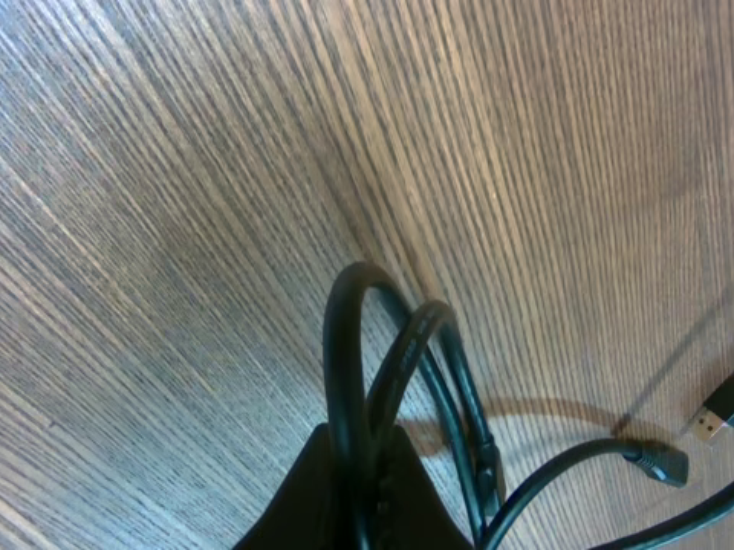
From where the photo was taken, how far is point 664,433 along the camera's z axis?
0.214 meters

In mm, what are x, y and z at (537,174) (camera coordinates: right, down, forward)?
(47, -28, 138)

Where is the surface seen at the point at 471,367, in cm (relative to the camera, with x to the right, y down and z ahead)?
(3.4, 3.0, 16.1)

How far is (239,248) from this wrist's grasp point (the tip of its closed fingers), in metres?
0.056

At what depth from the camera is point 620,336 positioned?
178mm

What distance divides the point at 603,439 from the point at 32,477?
0.199 meters

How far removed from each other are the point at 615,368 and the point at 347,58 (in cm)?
14.8

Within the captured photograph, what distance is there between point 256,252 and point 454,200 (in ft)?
0.177

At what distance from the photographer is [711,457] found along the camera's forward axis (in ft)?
0.772

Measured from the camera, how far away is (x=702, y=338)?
7.62 inches

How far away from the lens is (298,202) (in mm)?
120

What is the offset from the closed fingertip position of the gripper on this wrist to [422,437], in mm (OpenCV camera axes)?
(21, 21, 72)

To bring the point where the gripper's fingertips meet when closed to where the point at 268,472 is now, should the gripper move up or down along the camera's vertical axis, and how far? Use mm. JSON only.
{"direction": "down", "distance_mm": 28}

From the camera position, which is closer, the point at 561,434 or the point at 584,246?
the point at 584,246

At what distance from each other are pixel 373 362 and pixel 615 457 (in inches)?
5.16

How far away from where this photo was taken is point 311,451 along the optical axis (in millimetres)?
80

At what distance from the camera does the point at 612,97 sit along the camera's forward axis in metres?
0.135

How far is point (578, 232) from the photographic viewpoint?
0.497 feet

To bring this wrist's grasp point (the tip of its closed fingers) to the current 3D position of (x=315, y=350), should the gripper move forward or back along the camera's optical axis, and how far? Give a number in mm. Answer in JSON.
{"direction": "forward", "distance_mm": 45}

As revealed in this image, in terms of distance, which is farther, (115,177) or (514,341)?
(514,341)

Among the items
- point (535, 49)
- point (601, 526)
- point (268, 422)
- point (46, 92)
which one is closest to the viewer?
point (46, 92)

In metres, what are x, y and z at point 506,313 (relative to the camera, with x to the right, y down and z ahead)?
(0.044, 0.012, 0.156)

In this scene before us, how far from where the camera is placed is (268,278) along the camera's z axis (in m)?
0.126

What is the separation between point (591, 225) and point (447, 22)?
7.6 cm

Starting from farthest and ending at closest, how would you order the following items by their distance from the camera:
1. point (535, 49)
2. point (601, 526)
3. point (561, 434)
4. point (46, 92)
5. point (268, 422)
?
point (601, 526) → point (561, 434) → point (268, 422) → point (535, 49) → point (46, 92)

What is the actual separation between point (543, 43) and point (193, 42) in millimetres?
83
